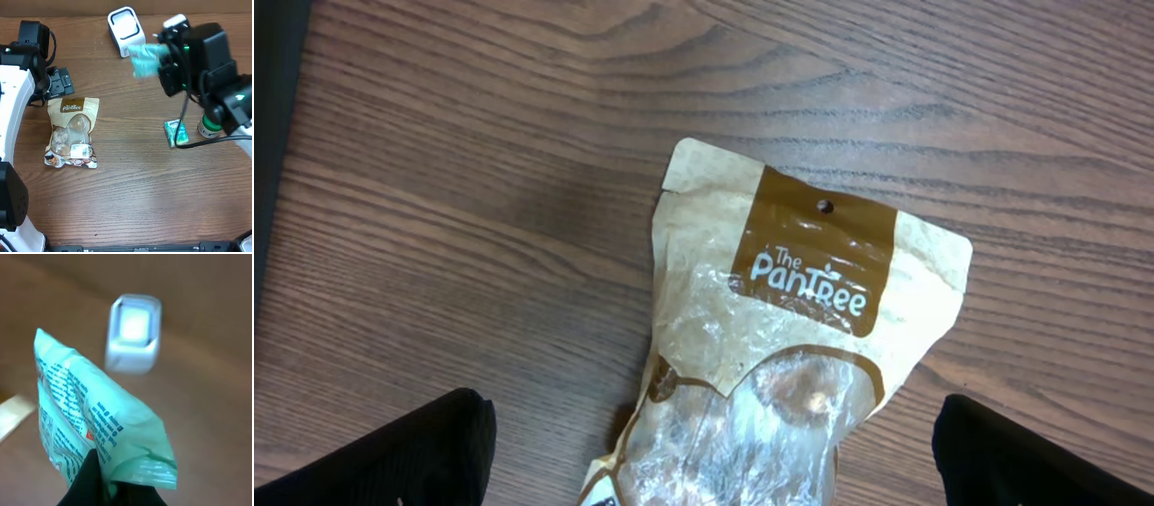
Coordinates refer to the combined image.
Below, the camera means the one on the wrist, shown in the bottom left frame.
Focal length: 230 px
* **viewer distance to the packet at (101, 430):** 84 millimetres.
* **estimated 3D distance, the spot at (97, 480) to the packet at (101, 430):** 18 millimetres.
* **the spot at (4, 301) depth estimate:** 510 millimetres.
* **range to the scanner at (135, 332):** 422 millimetres.
* **depth at the spot at (97, 480):** 72 millimetres.
* **camera-to-spot at (4, 374) distance:** 429 millimetres.
